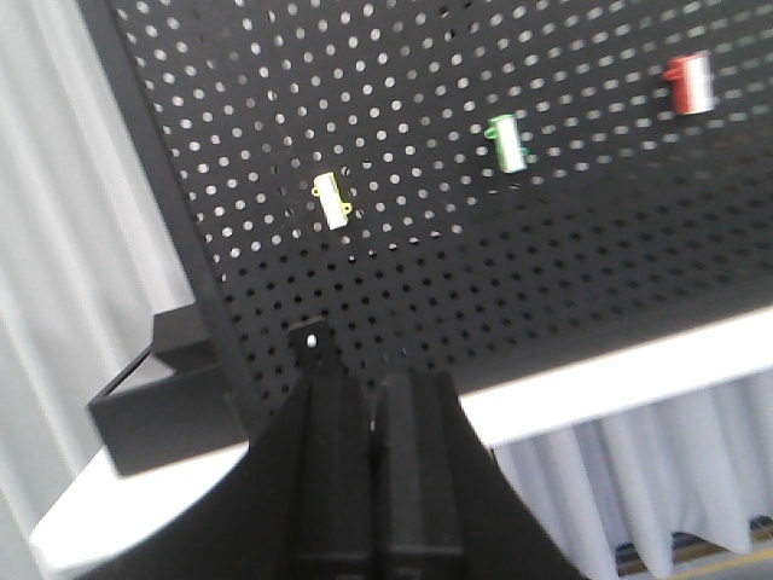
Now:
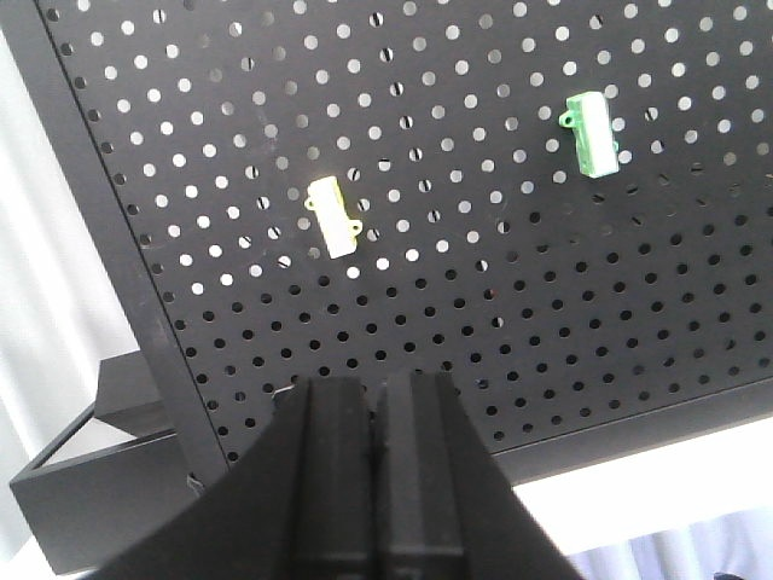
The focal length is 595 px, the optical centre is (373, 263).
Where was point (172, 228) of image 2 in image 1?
[217, 210]
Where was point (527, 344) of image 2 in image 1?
[469, 292]
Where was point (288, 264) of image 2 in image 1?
[299, 234]
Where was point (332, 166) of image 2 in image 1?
[331, 165]
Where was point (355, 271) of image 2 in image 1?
[347, 239]
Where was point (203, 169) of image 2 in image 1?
[240, 168]
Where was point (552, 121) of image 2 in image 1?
[480, 134]
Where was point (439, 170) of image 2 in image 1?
[404, 168]
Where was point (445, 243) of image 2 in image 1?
[409, 219]
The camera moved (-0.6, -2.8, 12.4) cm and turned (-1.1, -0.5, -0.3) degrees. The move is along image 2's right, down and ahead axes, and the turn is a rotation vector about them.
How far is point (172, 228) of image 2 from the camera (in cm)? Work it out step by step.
Same point in image 1: (217, 210)
Lens distortion: small
Corrected for the turn = (217, 210) rotated by (1.1, 0.5, 0.3) degrees = (223, 198)
Disparity in x = 223 - 172 = 51 px
Pixels from centre = 223 - 373 = -150 px
Depth = (focal length * move right - pixels from centre * move ahead) / disparity = (595 * (-0.6) - (-150) * 12.4) / 51 = (-357 - (-1860)) / 51 = 1503 / 51 = 29.5 cm
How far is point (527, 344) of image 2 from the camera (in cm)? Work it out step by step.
Same point in image 1: (469, 292)
Lens distortion: small
Corrected for the turn = (469, 292) rotated by (1.1, 0.5, 0.3) degrees = (474, 281)
Disparity in y = 281 - 344 = -63 px
Pixels from centre = 281 - 263 = 18 px
Depth = (focal length * move down - pixels from centre * move ahead) / disparity = (595 * (-2.8) - 18 * 12.4) / (-63) = (-1666 - 223.2) / (-63) = -1889.2 / (-63) = 30.0 cm
